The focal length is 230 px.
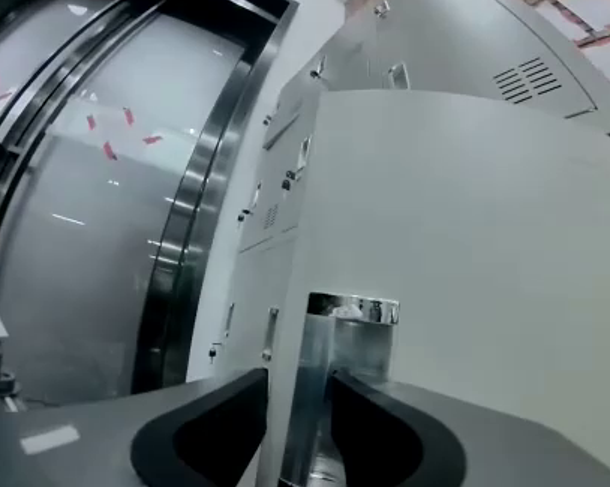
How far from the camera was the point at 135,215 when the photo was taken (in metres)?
0.850

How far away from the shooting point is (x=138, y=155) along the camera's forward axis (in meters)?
0.914

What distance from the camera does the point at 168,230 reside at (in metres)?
0.857

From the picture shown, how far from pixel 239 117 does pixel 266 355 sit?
1.124m

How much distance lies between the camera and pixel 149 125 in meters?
0.968

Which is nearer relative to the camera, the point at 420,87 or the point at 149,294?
the point at 420,87

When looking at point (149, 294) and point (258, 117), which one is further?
point (258, 117)

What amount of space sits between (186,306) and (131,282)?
292 millimetres

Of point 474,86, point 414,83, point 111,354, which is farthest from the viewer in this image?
point 111,354

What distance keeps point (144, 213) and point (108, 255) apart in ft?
0.768

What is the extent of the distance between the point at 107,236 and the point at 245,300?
70.9cm

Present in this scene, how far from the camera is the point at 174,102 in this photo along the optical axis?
1057 millimetres

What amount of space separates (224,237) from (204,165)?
0.400 metres

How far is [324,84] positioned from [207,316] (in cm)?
88.9

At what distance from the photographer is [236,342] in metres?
0.579

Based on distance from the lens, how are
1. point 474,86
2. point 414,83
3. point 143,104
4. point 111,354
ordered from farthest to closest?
point 143,104
point 111,354
point 414,83
point 474,86

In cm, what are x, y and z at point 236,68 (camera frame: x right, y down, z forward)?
(-43.9, -114.8, 126.5)

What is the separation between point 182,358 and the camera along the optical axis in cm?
66.6

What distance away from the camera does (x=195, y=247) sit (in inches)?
31.88

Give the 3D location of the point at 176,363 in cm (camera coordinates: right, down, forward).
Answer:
(-45.1, 40.8, 65.6)

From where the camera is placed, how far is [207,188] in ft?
2.975

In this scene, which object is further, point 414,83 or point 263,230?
point 263,230

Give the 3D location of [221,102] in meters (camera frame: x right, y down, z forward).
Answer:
(-0.461, -0.793, 1.134)
